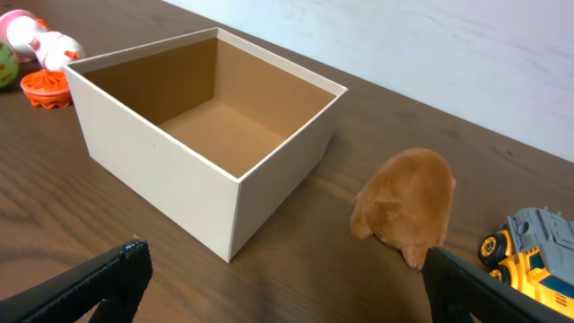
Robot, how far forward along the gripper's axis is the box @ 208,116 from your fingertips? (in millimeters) around 305mm
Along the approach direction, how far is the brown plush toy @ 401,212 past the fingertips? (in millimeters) around 143mm
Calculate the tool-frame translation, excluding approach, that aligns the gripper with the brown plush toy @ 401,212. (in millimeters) right: 102mm, down: 77mm
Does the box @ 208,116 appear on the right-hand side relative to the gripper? no
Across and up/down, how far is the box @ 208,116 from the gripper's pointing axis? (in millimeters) left: 103mm, down: 37mm
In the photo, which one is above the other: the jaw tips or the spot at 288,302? the jaw tips
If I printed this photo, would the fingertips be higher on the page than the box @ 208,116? no
